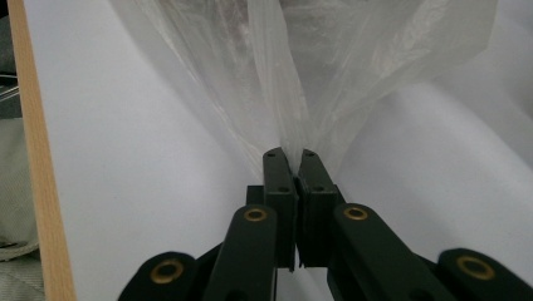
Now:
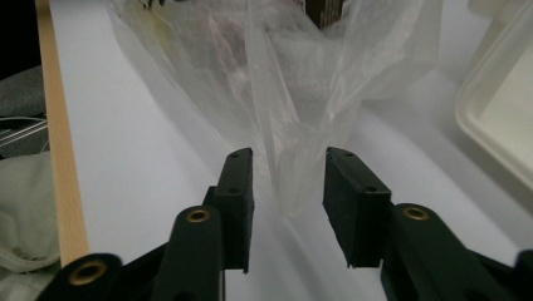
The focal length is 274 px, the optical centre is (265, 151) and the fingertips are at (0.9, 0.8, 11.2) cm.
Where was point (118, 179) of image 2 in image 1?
[101, 159]
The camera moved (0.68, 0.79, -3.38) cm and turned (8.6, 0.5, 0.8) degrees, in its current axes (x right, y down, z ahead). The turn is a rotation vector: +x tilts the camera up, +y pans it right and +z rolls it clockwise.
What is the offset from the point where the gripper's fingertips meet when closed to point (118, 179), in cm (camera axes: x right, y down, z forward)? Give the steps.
Same point in image 1: (101, 159)
Lens distortion: small
Without the rotation = (101, 159) rotated by (-8.6, -0.5, -0.8) degrees = (95, 203)
Parallax in y = 203 - 179 = 24 px
Pixels from centre = 203 - 151 = 52 px
Depth = (focal length * move down - pixels from centre * move ahead) / parallax = (274 * 0.79 - 52 * (-3.38)) / 24 = (216.46 - (-175.76)) / 24 = 392.22 / 24 = 16.3 cm
Right of the camera = (x - centre x) * depth / focal length = (118 - 265) * 16.3 / 274 = -8.7 cm
Down from the camera = (y - centre y) * depth / focal length = (179 - 151) * 16.3 / 274 = 1.7 cm
Offset = (right, down, depth) - fingertips = (-8.7, 1.7, 16.3) - (0.9, 0.8, 11.2) = (-9.6, 0.9, 5.1) cm
If I closed now, would that point be between the fingertips? no
